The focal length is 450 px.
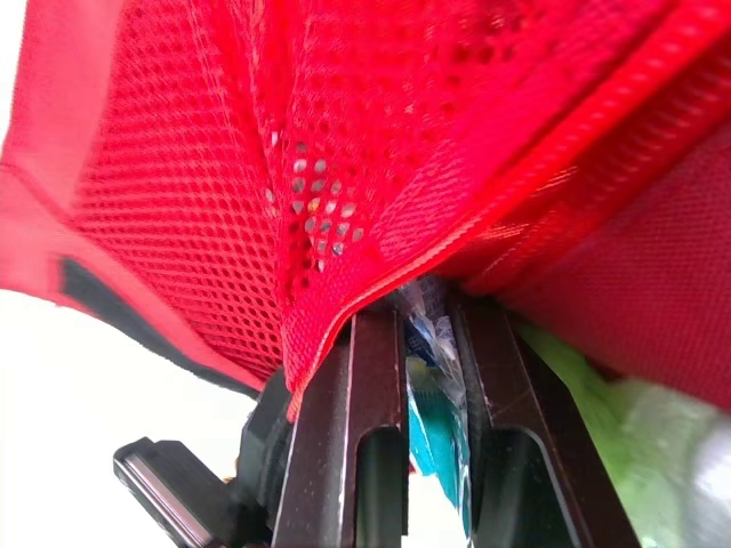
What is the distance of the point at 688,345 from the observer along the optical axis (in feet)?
0.22

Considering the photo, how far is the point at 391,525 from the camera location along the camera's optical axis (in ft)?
0.21

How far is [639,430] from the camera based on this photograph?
78 millimetres

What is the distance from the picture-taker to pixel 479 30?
0.06 meters

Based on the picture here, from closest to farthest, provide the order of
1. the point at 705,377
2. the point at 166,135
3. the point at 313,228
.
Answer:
the point at 705,377 → the point at 313,228 → the point at 166,135

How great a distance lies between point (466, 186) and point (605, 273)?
1.11 inches

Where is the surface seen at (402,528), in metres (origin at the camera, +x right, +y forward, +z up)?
(0.005, 0.064, -0.037)

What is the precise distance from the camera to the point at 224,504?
0.13 m

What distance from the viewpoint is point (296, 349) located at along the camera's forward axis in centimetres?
8.3

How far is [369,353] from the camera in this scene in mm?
67

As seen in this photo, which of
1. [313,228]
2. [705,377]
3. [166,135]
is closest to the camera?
[705,377]

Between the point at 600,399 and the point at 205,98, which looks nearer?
the point at 600,399

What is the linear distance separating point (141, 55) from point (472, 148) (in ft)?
0.33

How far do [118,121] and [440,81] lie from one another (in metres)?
0.11

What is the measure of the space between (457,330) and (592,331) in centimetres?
2.5

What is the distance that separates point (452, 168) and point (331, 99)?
29mm

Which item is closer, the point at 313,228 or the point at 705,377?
the point at 705,377

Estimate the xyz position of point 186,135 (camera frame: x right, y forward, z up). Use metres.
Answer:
(-0.049, 0.119, 0.038)

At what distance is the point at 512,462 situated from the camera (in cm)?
6.1

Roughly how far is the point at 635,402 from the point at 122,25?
15.1 cm

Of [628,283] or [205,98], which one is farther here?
[205,98]

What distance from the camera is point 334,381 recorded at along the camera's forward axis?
0.07m

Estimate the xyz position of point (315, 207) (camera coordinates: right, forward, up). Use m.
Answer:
(-0.011, 0.091, 0.014)
